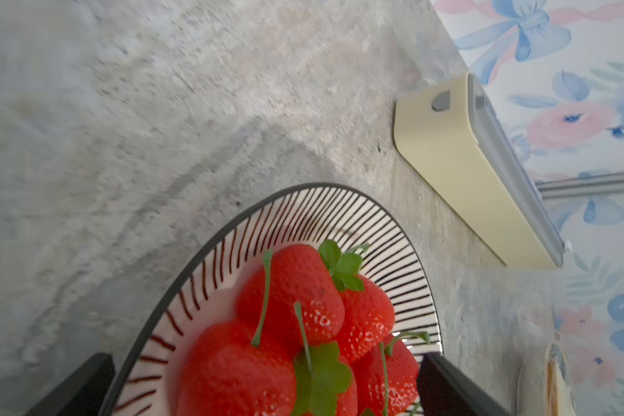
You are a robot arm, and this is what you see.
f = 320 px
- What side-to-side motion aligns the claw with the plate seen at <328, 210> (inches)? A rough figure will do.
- Probably 1 in to the right.
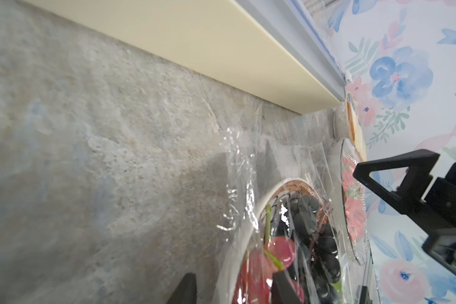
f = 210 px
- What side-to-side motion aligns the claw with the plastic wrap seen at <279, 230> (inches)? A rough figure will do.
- Probably 1 in to the right.
